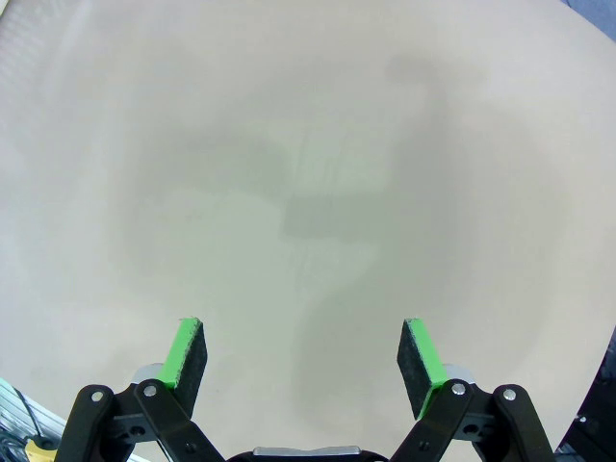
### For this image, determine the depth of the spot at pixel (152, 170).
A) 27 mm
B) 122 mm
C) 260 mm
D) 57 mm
C) 260 mm

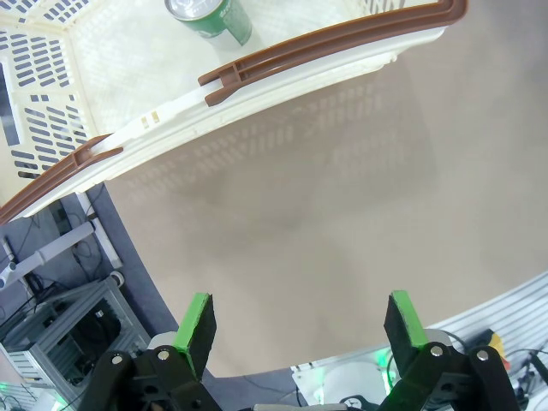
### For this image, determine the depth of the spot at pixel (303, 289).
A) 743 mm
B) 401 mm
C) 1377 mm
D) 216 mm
B) 401 mm

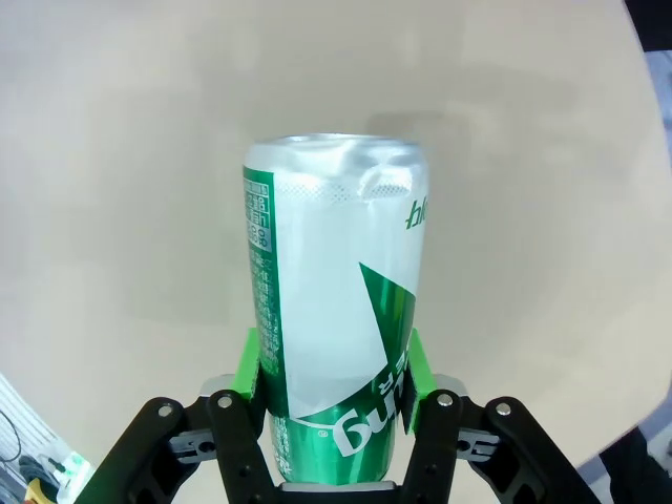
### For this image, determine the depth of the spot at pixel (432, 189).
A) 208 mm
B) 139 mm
A) 208 mm

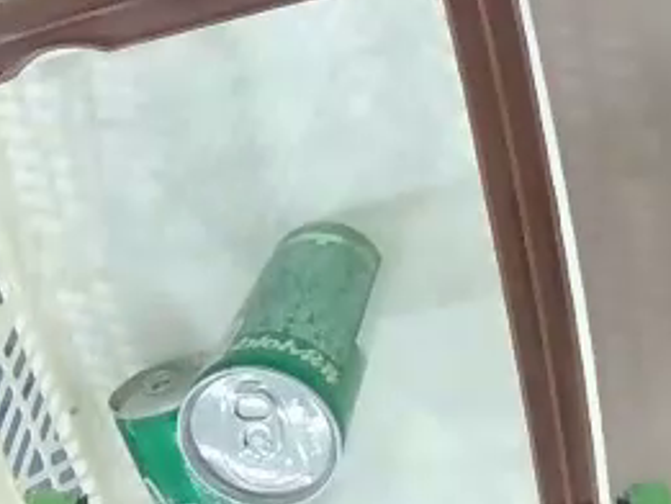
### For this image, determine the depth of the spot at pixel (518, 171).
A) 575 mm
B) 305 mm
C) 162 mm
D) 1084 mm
C) 162 mm

